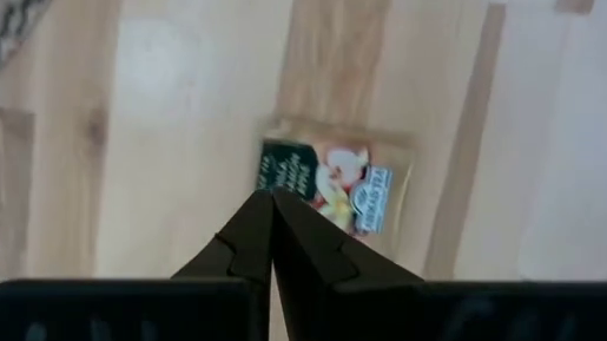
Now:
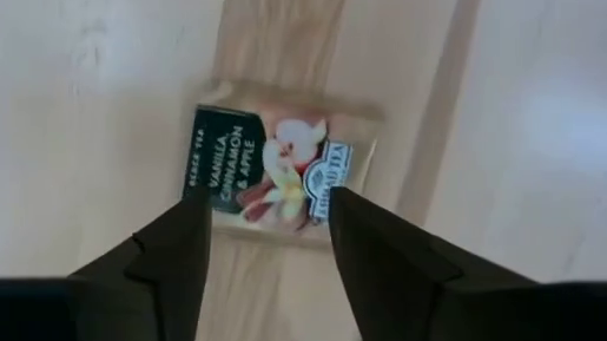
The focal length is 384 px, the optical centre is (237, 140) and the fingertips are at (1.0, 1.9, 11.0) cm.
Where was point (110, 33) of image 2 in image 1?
[196, 86]
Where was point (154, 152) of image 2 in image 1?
[230, 174]
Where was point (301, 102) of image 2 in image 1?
[346, 135]
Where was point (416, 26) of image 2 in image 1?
[442, 71]
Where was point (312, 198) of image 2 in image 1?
[358, 213]
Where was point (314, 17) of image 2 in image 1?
[354, 68]
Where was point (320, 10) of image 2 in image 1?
[359, 63]
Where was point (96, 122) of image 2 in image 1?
[187, 151]
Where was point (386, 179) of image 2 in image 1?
[422, 197]
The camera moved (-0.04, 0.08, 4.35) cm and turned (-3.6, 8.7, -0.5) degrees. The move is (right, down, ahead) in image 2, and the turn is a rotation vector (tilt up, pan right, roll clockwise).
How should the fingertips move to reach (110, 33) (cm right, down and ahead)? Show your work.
Same point in image 1: (196, 86)
Lens distortion: small
With the camera's turn undone = (196, 86) rotated by (3.6, -8.7, 0.5) degrees = (135, 59)
Disparity in y = 59 - 33 = 26 px
Pixels from centre = 59 - 140 = -81 px
Depth = (focal length * move down - pixels from centre * move ahead) / disparity = (384 * 0.08 - (-81) * 4.35) / 26 = (30.72 - (-352.35)) / 26 = 383.07 / 26 = 14.7 cm
Right of the camera = (x - centre x) * depth / focal length = (110 - 237) * 14.7 / 384 = -4.9 cm
Down from the camera = (y - centre y) * depth / focal length = (33 - 140) * 14.7 / 384 = -4.1 cm
Offset = (right, down, depth) - fingertips = (-4.9, -4.1, 14.7) - (1.0, 1.9, 11.0) = (-5.9, -6.0, 3.7) cm
Between the fingers? no
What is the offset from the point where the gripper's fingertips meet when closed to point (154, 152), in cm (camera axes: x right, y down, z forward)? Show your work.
Same point in image 1: (230, 174)
Lens distortion: small
With the camera's turn undone = (230, 174) rotated by (3.6, -8.7, 0.5) degrees = (171, 150)
Disparity in x = 171 - 154 = 17 px
Pixels from centre = 171 - 237 = -66 px
Depth = (focal length * move right - pixels from centre * move ahead) / disparity = (384 * (-0.04) - (-66) * 4.35) / 17 = (-15.36 - (-287.1)) / 17 = 271.74 / 17 = 16.0 cm
Right of the camera = (x - centre x) * depth / focal length = (154 - 237) * 16.0 / 384 = -3.5 cm
Down from the camera = (y - centre y) * depth / focal length = (152 - 140) * 16.0 / 384 = 0.5 cm
Offset = (right, down, depth) - fingertips = (-3.5, 0.5, 16.0) - (1.0, 1.9, 11.0) = (-4.5, -1.4, 5.0) cm
Between the fingers? no
